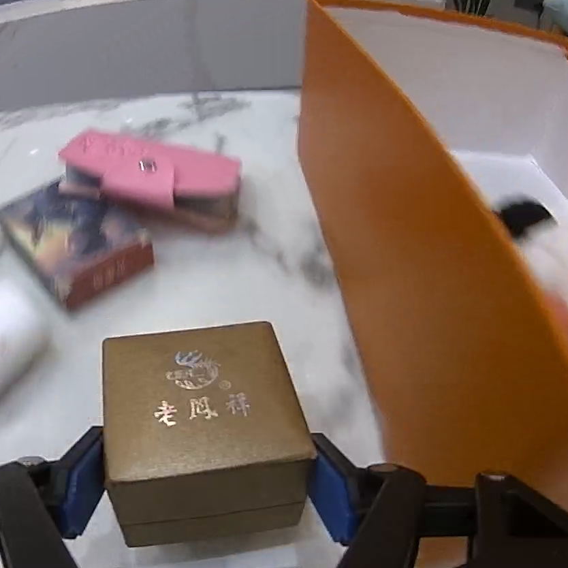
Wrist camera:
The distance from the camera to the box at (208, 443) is 12.3 centimeters.
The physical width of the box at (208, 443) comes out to 5.1 centimeters.
